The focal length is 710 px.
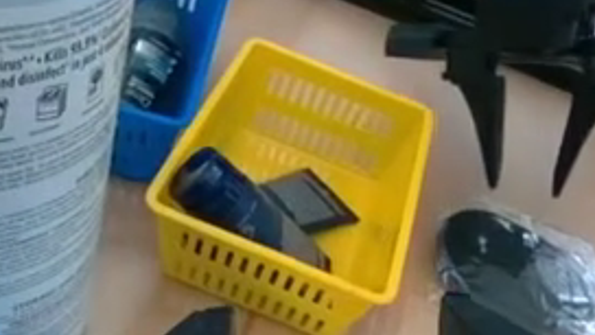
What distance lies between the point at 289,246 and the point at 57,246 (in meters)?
0.129

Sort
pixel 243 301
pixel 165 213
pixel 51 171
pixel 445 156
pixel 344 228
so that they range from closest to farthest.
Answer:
pixel 51 171
pixel 165 213
pixel 243 301
pixel 344 228
pixel 445 156

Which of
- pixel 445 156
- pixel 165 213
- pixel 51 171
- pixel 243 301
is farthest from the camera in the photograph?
pixel 445 156

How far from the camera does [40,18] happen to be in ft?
0.512

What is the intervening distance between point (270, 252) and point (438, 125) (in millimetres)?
244

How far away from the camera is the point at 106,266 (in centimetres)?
33.3

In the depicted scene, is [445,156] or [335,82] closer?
[335,82]

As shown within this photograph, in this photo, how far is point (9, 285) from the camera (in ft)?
0.702

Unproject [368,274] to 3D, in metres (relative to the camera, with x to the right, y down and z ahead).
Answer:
(0.035, 0.053, 0.352)

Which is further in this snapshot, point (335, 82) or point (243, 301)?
point (335, 82)

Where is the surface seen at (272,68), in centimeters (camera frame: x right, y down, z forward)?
(-1.5, -5.5, 40.6)

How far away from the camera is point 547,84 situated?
1.918ft

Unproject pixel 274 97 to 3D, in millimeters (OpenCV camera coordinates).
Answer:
(-14, -40, 414)

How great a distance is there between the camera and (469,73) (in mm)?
424

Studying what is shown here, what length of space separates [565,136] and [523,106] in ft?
0.434

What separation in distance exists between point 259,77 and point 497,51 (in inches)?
5.36

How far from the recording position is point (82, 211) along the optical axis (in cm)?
21.9

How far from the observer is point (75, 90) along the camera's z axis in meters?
0.179

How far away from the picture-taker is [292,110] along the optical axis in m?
0.415

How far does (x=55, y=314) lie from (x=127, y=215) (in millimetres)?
117

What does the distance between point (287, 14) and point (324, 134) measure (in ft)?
0.549

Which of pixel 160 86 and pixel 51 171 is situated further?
pixel 160 86

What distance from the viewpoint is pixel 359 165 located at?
1.381ft
